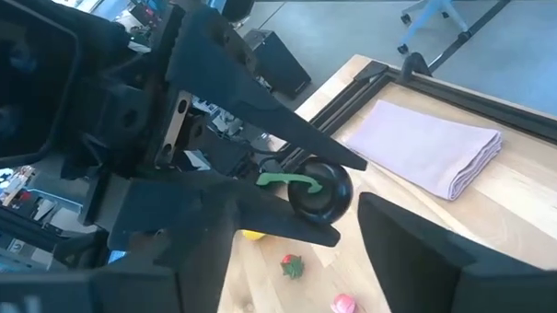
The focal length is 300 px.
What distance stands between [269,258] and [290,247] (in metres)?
0.05

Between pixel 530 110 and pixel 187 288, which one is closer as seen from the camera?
pixel 187 288

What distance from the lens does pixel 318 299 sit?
0.44m

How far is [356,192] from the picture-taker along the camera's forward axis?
0.52 metres

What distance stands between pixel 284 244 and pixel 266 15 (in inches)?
164.57

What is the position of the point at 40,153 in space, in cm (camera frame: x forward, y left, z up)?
(10.5, 8.6, 0.1)

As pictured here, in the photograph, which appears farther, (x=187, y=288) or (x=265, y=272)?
(x=265, y=272)

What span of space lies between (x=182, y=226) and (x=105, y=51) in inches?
3.22

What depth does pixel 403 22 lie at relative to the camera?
2166 mm

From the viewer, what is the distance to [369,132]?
22.40 inches

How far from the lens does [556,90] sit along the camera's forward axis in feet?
3.98

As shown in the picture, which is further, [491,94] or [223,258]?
[491,94]

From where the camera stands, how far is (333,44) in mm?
2653

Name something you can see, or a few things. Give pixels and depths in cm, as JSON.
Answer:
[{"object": "flat pale folded sheet", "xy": [432, 154], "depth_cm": 45.5}, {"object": "cherry", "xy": [322, 191], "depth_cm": 12.0}]

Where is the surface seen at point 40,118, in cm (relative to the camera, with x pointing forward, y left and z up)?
(9.9, 8.1, 1.3)

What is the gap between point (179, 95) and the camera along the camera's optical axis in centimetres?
12.5

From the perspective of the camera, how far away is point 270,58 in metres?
2.33

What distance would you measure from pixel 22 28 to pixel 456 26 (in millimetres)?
2199
